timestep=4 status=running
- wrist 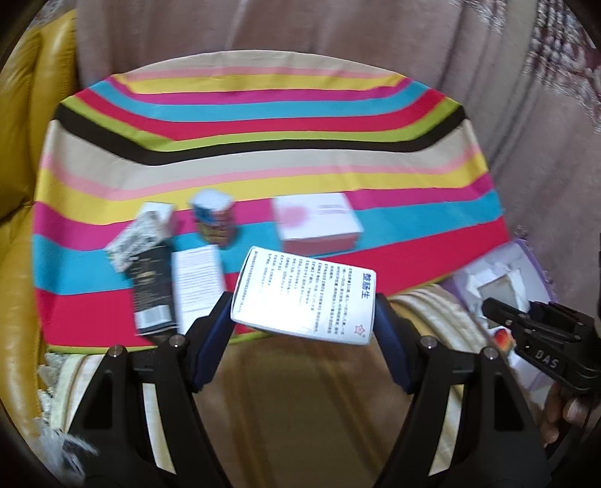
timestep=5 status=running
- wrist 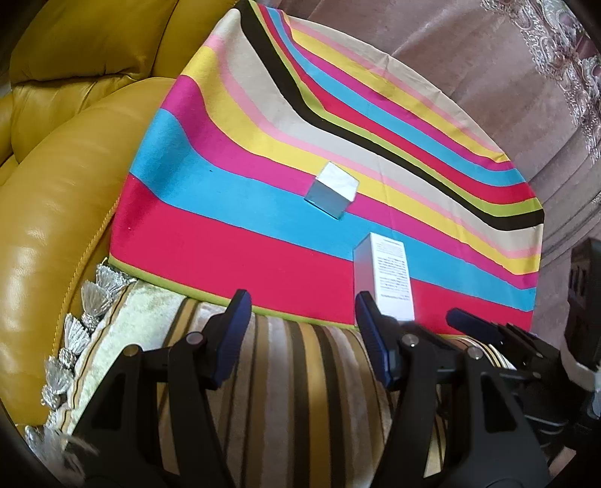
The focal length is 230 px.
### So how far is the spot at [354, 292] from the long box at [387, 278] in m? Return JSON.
{"value_m": 0.037}

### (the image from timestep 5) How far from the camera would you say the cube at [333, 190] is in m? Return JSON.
{"value_m": 0.228}

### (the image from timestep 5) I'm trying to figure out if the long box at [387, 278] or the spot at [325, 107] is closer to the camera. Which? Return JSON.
{"value": "long box at [387, 278]"}

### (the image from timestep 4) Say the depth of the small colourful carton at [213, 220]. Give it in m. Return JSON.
{"value_m": 0.215}

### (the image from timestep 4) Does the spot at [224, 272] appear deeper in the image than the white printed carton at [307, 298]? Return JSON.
{"value": true}

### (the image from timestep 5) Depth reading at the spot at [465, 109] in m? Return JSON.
{"value_m": 0.492}

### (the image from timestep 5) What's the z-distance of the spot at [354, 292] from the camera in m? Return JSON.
{"value_m": 0.211}

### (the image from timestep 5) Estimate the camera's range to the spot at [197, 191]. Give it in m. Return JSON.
{"value_m": 0.205}

